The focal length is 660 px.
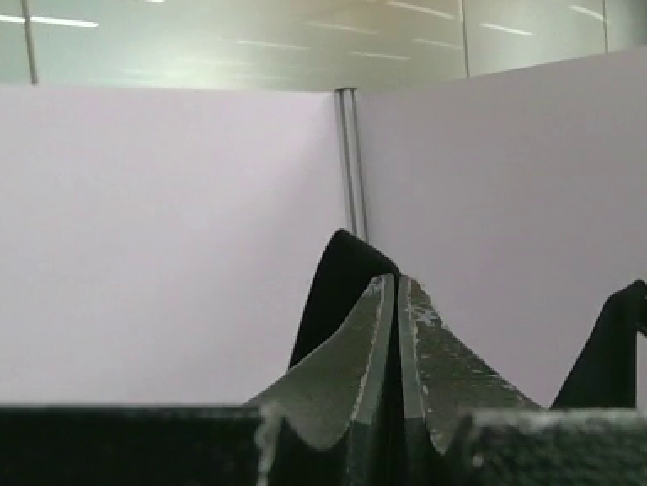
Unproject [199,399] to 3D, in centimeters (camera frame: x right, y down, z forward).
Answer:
(-16.3, 20.8, 91.9)

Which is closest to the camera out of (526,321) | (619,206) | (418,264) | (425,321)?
(425,321)

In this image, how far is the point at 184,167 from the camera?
877mm

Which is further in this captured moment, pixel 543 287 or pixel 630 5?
pixel 630 5

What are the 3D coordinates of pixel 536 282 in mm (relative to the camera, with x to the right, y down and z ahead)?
(324, 60, 979)

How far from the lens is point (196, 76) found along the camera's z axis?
50.43 inches

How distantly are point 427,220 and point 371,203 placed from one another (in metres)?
0.124

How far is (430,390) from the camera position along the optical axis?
0.270ft

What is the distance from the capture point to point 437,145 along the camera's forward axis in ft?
3.550

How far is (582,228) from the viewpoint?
0.919 metres

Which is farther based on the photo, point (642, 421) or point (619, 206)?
point (619, 206)

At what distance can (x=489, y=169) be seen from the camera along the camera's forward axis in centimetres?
101.8

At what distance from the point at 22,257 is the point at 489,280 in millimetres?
656

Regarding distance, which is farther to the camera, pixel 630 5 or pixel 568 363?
pixel 630 5

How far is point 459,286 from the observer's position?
1.082m

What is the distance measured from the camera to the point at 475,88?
1022mm

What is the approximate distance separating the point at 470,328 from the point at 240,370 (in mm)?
376

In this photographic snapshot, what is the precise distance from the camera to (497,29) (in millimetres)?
2322

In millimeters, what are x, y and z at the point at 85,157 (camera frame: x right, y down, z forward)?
(-268, -97, 780)

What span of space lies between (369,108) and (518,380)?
0.529 metres

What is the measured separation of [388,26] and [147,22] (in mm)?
855

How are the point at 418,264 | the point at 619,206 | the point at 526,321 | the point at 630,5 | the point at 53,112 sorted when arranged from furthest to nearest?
1. the point at 630,5
2. the point at 418,264
3. the point at 526,321
4. the point at 619,206
5. the point at 53,112

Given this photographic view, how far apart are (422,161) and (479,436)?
1.096m
